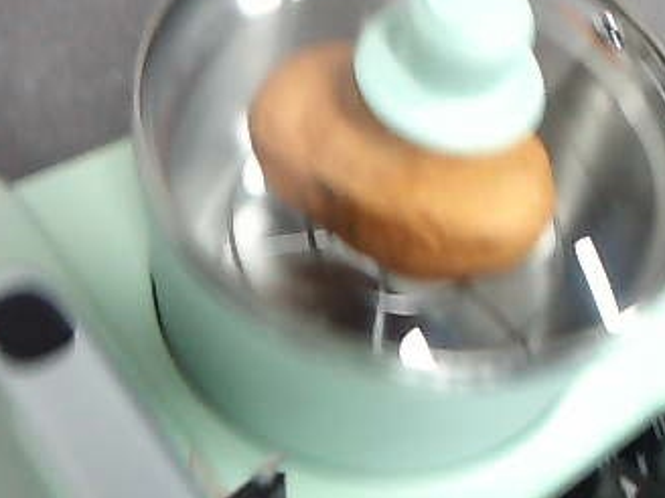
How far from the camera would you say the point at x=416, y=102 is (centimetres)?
23.1 centimetres
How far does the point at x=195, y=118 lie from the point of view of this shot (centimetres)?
26.2 centimetres
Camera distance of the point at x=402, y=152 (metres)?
0.245 metres
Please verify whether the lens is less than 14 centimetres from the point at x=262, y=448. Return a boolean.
false
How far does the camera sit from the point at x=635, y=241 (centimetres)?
26.2 centimetres
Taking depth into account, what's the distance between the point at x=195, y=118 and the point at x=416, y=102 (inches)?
2.6 inches
